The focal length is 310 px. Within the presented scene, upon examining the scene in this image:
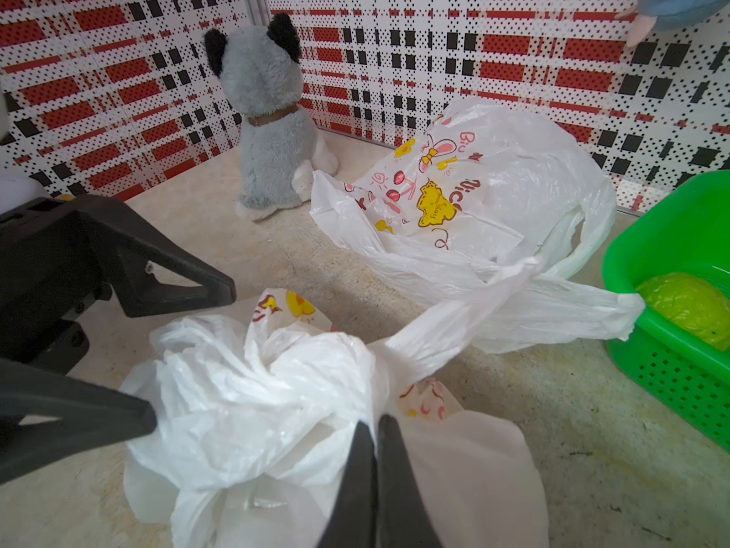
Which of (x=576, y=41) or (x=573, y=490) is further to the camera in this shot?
(x=576, y=41)

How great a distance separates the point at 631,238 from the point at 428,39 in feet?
1.45

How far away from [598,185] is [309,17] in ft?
2.07

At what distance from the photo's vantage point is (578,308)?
20.3 cm

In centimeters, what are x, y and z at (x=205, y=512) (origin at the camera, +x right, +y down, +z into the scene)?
(-6.3, 8.8, 12.4)

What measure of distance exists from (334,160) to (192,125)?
343mm

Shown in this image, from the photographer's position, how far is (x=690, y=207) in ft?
0.96

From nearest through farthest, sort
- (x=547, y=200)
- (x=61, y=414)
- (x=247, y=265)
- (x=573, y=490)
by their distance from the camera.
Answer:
(x=61, y=414)
(x=573, y=490)
(x=547, y=200)
(x=247, y=265)

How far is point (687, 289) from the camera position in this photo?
24.2 centimetres

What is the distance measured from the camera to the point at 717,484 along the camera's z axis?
21.6 cm

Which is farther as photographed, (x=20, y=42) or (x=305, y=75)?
(x=305, y=75)

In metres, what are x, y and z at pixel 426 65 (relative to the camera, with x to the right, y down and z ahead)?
(0.111, -0.346, 0.538)

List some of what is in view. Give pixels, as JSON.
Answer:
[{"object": "pale pinkish bulge", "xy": [469, 474]}]

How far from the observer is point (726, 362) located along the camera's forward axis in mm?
179

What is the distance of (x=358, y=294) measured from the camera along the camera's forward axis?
0.38m

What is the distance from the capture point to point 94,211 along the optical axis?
16.0 centimetres

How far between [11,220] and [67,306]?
0.141 feet

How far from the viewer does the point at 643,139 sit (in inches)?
16.19
